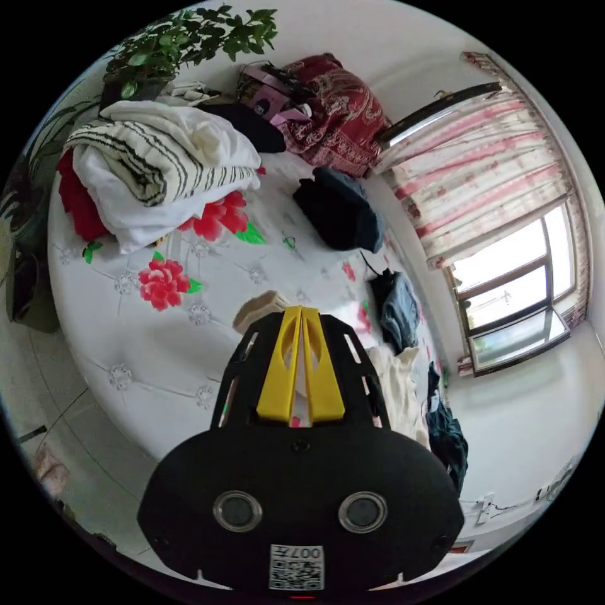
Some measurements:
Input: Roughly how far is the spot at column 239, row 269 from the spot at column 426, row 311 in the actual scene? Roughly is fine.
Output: ~2106 millimetres
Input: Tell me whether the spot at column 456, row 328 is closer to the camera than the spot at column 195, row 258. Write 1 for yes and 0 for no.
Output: 0
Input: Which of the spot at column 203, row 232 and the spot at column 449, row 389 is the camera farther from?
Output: the spot at column 449, row 389
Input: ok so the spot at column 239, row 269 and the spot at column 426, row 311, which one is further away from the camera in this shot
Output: the spot at column 426, row 311
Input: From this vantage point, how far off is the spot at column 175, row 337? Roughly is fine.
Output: ~222 millimetres
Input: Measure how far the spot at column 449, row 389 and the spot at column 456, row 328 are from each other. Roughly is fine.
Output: ~919 millimetres
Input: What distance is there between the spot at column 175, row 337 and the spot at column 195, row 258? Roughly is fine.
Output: ~148 millimetres
